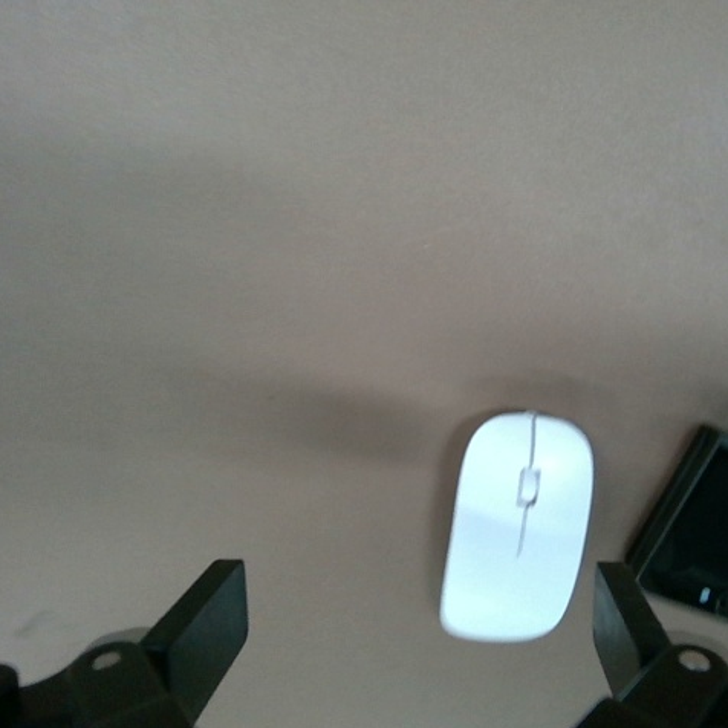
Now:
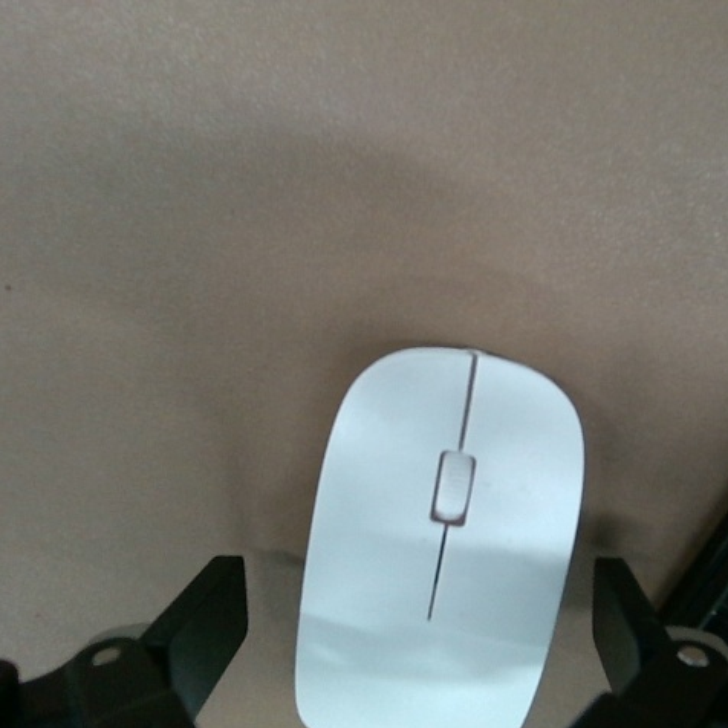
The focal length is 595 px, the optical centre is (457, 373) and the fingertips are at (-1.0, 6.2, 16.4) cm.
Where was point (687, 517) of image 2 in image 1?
[642, 494]
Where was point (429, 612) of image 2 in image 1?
[518, 553]
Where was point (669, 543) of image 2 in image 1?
[632, 510]
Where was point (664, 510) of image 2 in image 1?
[629, 490]
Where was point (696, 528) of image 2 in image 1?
[647, 500]
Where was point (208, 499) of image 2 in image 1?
[386, 508]
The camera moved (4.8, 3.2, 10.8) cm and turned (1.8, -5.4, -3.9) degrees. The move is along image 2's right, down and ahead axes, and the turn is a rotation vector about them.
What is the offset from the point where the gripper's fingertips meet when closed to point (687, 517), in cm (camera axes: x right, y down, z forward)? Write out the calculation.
Match in image 1: (642, 494)
Lens distortion: small, but the shift is too small to rely on once the turn is undone
Depth ≈ 14.5 cm
Right of the camera = (x - centre x) * depth / focal length = (687 - 457) * 14.5 / 595 = 5.6 cm
Down from the camera = (y - centre y) * depth / focal length = (517 - 373) * 14.5 / 595 = 3.5 cm
Offset = (right, down, depth) - fingertips = (5.6, 3.5, 14.5) - (-1.0, 6.2, 16.4) = (6.6, -2.7, -1.9) cm
If I closed now, would that point be between the fingertips? no
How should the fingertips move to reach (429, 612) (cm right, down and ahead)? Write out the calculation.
Match in image 1: (518, 553)
Lens distortion: small
Without the rotation = (518, 553) rotated by (-1.8, 5.4, 3.9) degrees = (563, 582)
Parallax in x = 563 - 429 = 134 px
Pixels from centre = 563 - 457 = 106 px
Depth = (focal length * move right - pixels from centre * move ahead) / parallax = (595 * 4.8 - 106 * 10.8) / 134 = (2856 - 1144.8) / 134 = 1711.2 / 134 = 12.8 cm
Right of the camera = (x - centre x) * depth / focal length = (429 - 457) * 12.8 / 595 = -0.6 cm
Down from the camera = (y - centre y) * depth / focal length = (612 - 373) * 12.8 / 595 = 5.1 cm
Offset = (right, down, depth) - fingertips = (-0.6, 5.1, 12.8) - (-1.0, 6.2, 16.4) = (0.4, -1.1, -3.6) cm
If I closed now, would that point be between the fingertips? maybe
